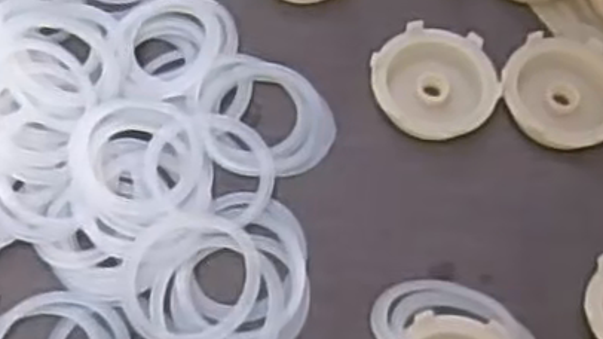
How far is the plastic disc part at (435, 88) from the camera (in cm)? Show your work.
Edge pixels: (370, 84), (501, 84)
Actual span ≈ 5.8 cm
Apparent span = 501 - 370 = 131 px
Focal length ≈ 970 px
Depth = focal length · actual span / apparent span = 970 · 5.8 / 131 = 42.9 cm
